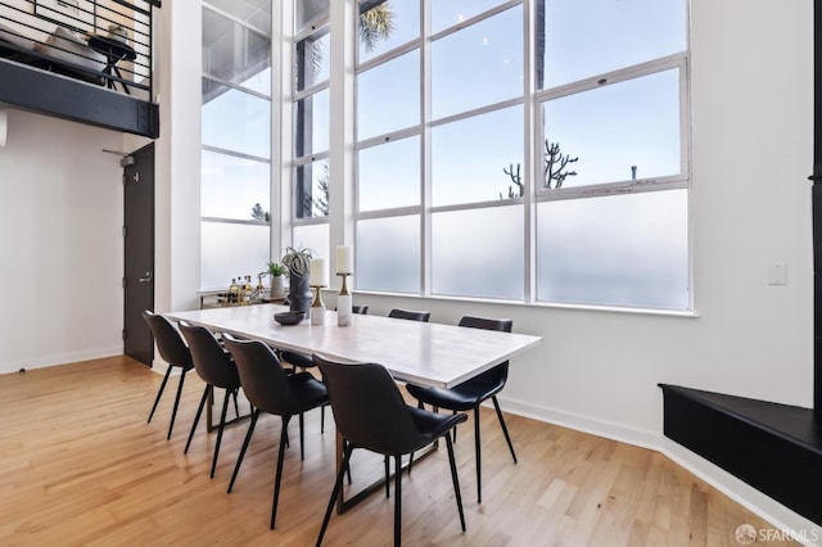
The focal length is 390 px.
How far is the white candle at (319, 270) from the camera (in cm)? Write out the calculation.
Endpoints: (318, 258), (319, 287)
Real span ~ 19.4 cm
Span in the image = sqrt((319 - 318)**2 + (287 - 258)**2) = 29 px
Distance from the camera = focal length * real span / span in the image = 390 * 19.4 / 29 = 260.9 cm
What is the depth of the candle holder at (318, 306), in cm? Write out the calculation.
Endpoints: (317, 286), (317, 325)
Real span ~ 26.7 cm
Span in the image = 325 - 286 = 39 px
Distance from the camera = focal length * real span / span in the image = 390 * 26.7 / 39 = 267.0 cm
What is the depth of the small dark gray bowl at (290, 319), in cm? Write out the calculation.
Endpoints: (273, 317), (304, 317)
Real span ~ 20.7 cm
Span in the image = 304 - 273 = 31 px
Distance from the camera = focal length * real span / span in the image = 390 * 20.7 / 31 = 260.4 cm
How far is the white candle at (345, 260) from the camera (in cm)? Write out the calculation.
Endpoints: (344, 245), (344, 274)
Real span ~ 19.2 cm
Span in the image = 274 - 245 = 29 px
Distance from the camera = focal length * real span / span in the image = 390 * 19.2 / 29 = 258.2 cm
